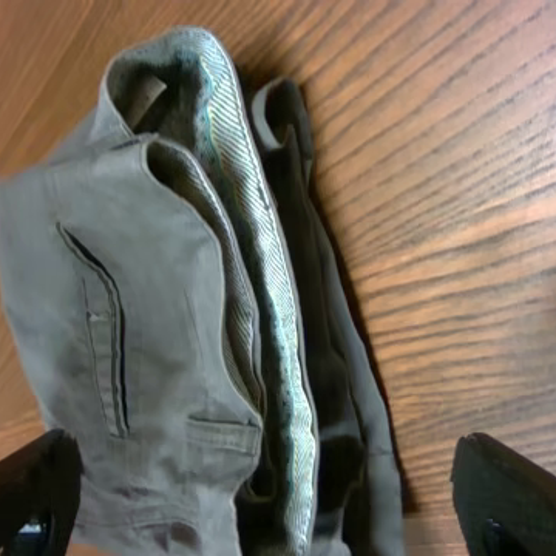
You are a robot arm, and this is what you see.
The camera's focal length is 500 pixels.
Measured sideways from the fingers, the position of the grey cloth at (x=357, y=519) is 4.2 cm to the right.
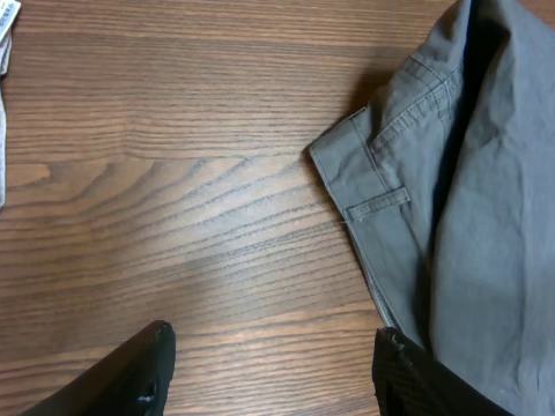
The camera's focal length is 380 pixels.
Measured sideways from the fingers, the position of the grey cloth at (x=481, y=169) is 13.0 cm to the right.
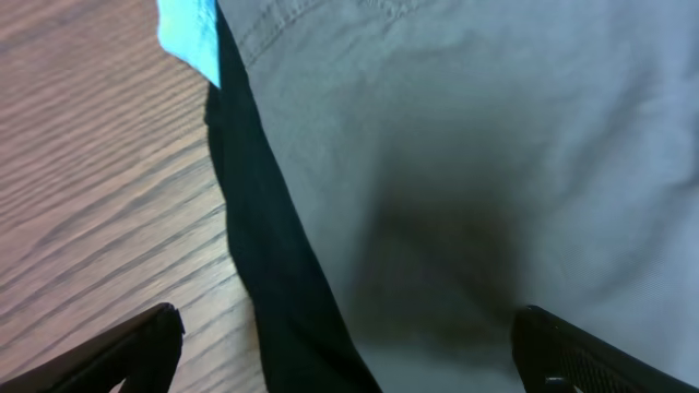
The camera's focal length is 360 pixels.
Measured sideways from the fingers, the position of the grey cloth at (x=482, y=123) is 4.5 cm to the right.
